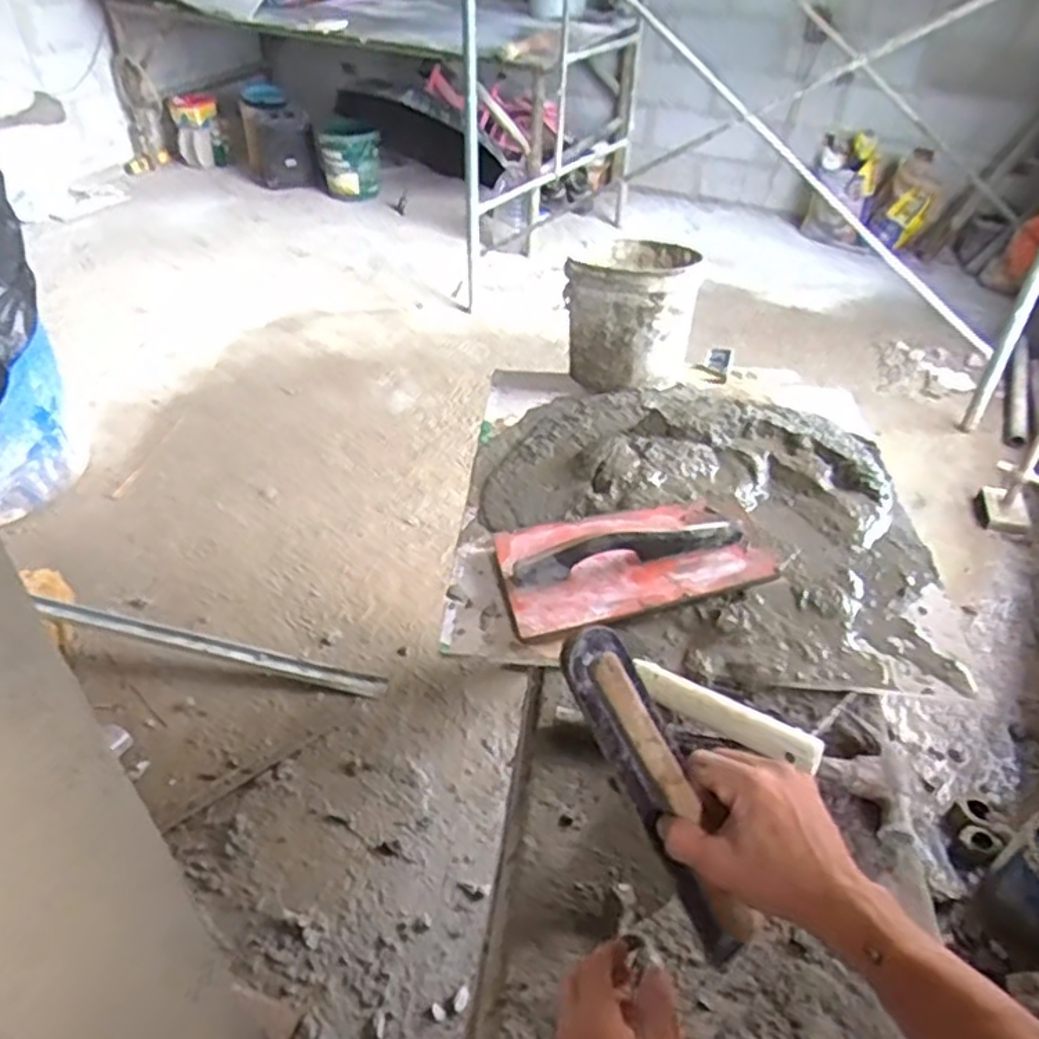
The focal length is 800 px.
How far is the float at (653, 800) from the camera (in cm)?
49.4
